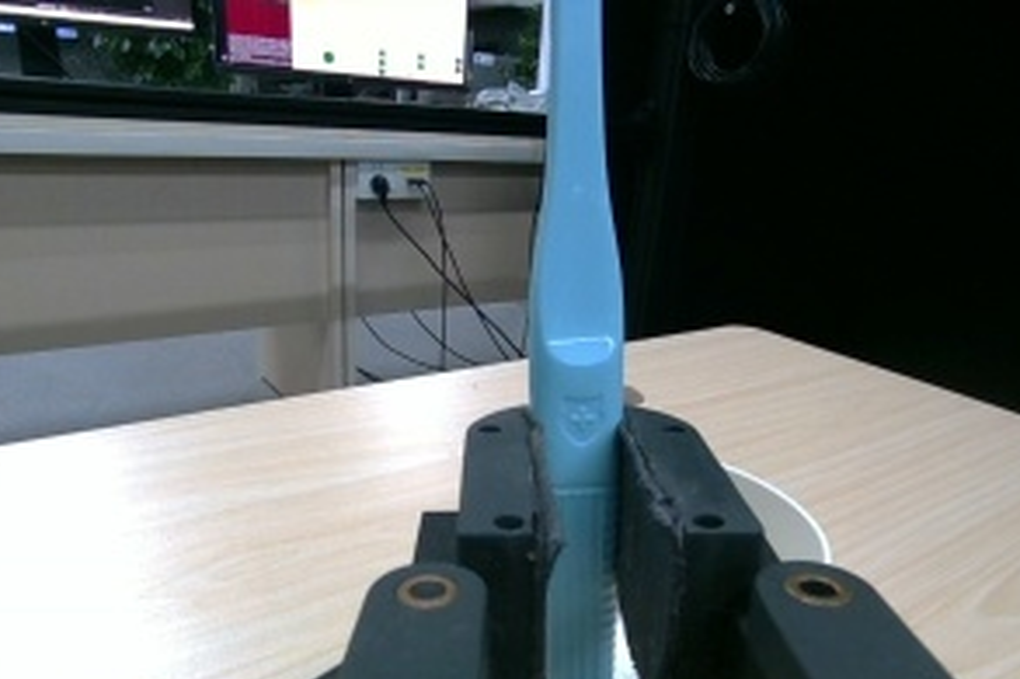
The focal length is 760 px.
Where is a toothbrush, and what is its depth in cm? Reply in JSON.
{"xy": [572, 269], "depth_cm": 9.3}
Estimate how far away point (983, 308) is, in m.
0.997
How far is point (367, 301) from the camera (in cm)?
174.4
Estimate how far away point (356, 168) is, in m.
1.588
